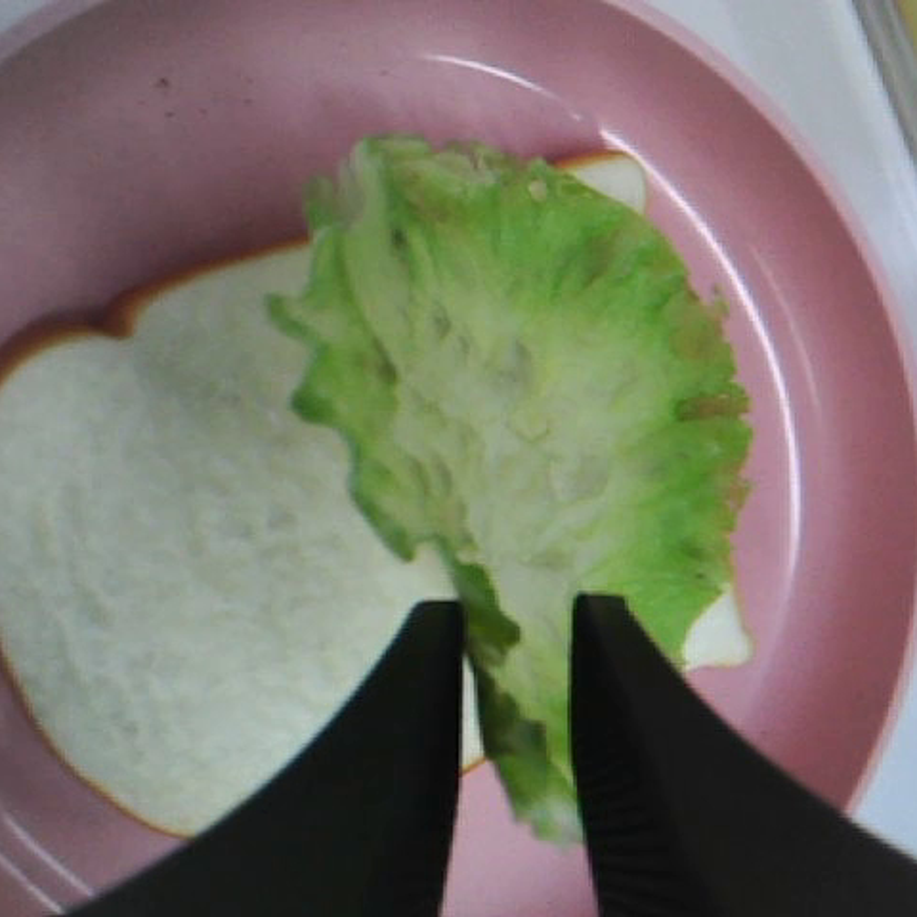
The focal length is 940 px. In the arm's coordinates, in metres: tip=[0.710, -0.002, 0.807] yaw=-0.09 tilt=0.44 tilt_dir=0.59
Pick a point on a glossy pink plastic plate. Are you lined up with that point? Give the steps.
Glossy pink plastic plate: pixel (144, 144)
Where the gripper would land: (409, 569)
Offset right in the picture ~ -0.043 m
Offset up in the picture ~ 0.073 m
Picture right, in the arm's axes = (cos(yaw), sin(yaw)) = (cos(-0.09), sin(-0.09)) = (0.996, -0.090)
Picture up, in the arm's axes = (-sin(yaw), cos(yaw)) = (0.090, 0.996)
Move = offset right * picture right + offset up * picture up = -0.043 * (0.996, -0.090) + 0.073 * (0.090, 0.996) = (-0.036, 0.077) m
Target = tip + move = (0.710, -0.002) + (-0.036, 0.077) = (0.674, 0.075) m
Distance to move = sqrt((-0.036)**2 + 0.077**2) = 0.085 m
Lined up (within 0.02 m)? 0.085 >= 0.02, so no
